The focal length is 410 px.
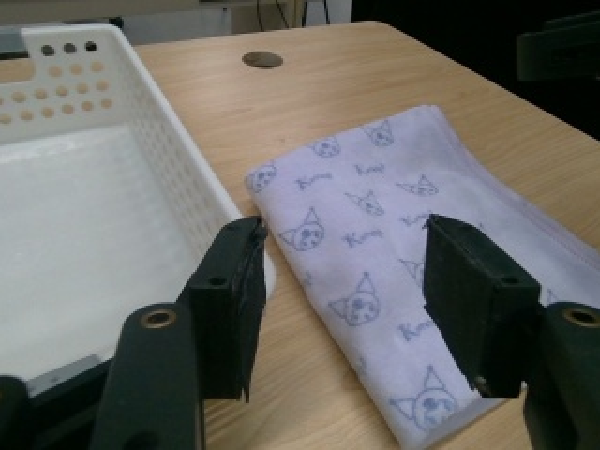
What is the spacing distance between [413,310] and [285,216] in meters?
0.10

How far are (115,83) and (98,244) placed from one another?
0.502 ft

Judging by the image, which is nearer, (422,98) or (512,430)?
(512,430)

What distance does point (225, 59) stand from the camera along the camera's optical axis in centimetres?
48.4

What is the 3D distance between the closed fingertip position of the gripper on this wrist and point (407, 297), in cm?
12.8

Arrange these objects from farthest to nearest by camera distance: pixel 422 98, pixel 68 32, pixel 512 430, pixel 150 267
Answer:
pixel 422 98 > pixel 68 32 > pixel 150 267 > pixel 512 430

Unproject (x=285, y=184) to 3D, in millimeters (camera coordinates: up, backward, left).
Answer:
(27, -272, 9)

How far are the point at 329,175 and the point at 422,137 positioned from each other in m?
0.10

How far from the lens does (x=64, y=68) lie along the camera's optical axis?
0.32 m

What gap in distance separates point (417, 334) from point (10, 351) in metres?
0.21

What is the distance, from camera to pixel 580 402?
53mm

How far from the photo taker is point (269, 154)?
1.158 feet

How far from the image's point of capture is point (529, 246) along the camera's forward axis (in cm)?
26.9

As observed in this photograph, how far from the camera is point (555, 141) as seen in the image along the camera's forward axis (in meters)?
0.41

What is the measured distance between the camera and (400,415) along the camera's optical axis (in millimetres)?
184

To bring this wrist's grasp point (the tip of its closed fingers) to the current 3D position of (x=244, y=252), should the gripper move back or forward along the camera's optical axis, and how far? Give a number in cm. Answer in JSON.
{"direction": "back", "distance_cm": 2.6}

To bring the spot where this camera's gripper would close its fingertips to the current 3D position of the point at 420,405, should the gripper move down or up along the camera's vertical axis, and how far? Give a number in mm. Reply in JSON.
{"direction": "down", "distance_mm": 75}

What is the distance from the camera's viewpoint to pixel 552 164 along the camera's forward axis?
38.2 cm

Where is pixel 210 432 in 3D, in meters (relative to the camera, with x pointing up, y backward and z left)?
(-0.097, -0.190, 0.042)

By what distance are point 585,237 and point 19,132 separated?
1.488 feet

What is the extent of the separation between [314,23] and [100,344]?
5.894 ft

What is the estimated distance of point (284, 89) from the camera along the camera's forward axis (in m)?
0.44

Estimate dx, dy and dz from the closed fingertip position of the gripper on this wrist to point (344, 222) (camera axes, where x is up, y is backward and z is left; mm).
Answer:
(9, -136, -16)

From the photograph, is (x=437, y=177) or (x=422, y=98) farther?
(x=422, y=98)

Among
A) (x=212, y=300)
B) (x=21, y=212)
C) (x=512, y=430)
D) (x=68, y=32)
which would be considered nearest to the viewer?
(x=212, y=300)

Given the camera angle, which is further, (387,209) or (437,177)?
(437,177)

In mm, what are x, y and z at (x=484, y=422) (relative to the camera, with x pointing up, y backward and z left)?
(-100, -202, -93)
